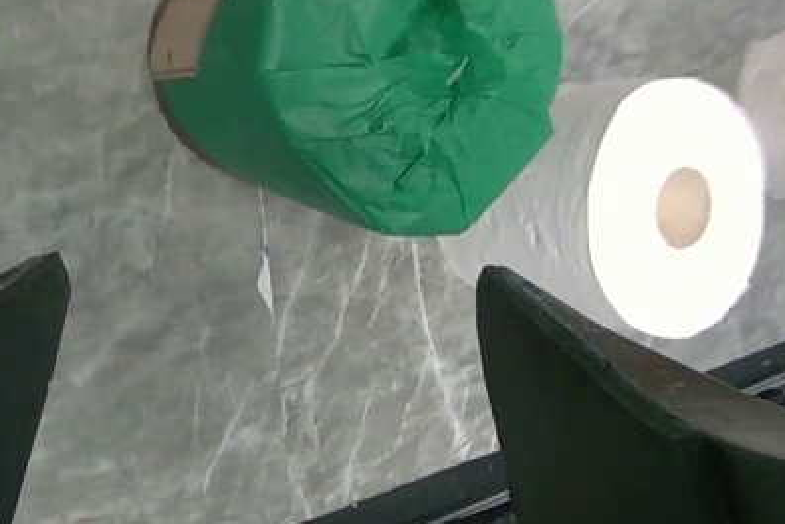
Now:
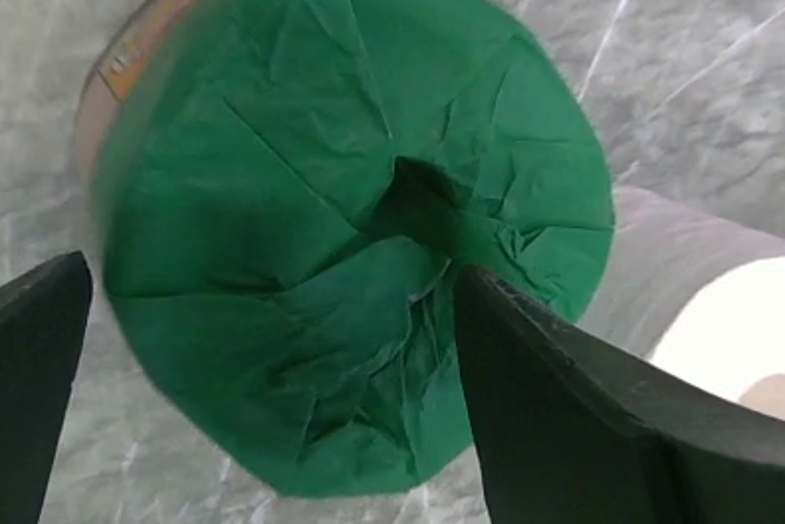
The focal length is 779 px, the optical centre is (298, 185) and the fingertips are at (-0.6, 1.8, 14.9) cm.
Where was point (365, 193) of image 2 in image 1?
out of view
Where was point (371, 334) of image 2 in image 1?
[429, 96]
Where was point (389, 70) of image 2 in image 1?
out of view
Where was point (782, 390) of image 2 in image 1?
[688, 184]
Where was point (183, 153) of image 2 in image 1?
out of view
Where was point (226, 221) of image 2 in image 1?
[336, 14]
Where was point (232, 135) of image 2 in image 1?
out of view
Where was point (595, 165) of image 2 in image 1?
out of view
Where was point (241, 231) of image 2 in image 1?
[345, 20]
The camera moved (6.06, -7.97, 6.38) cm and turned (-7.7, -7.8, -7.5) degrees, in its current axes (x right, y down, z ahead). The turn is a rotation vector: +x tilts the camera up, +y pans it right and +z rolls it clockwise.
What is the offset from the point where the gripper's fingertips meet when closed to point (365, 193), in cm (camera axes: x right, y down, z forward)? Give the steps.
Same point in image 1: out of view, so can't triangulate
Depth ≈ 15.1 cm
Right of the camera = (x - centre x) · depth / focal length = (365 - 298) · 15.1 / 779 = 1.3 cm
Down from the camera = (y - centre y) · depth / focal length = (193 - 185) · 15.1 / 779 = 0.2 cm
Offset = (right, down, depth) - fingertips = (1.3, 0.2, 15.1) - (-0.6, 1.8, 14.9) = (1.9, -1.6, 0.2) cm
Between the fingers? maybe
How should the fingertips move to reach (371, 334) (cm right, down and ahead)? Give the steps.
Same point in image 1: (429, 96)
Lens distortion: small
Corrected for the turn = (429, 96) rotated by (7.7, 7.8, 7.5) degrees = (564, 9)
Disparity in y = 9 - 334 = -325 px
Pixels from centre = 9 - 185 = -176 px
Depth = (focal length · move down - pixels from centre · move ahead) / disparity = (779 · (-7.97) - (-176) · 6.38) / (-325) = (-6208.63 - (-1122.88)) / (-325) = -5085.75 / (-325) = 15.6 cm
Right of the camera = (x - centre x) · depth / focal length = (371 - 298) · 15.6 / 779 = 1.5 cm
Down from the camera = (y - centre y) · depth / focal length = (334 - 185) · 15.6 / 779 = 3.0 cm
Offset = (right, down, depth) - fingertips = (1.5, 3.0, 15.6) - (-0.6, 1.8, 14.9) = (2.1, 1.2, 0.7) cm
Between the fingers? maybe
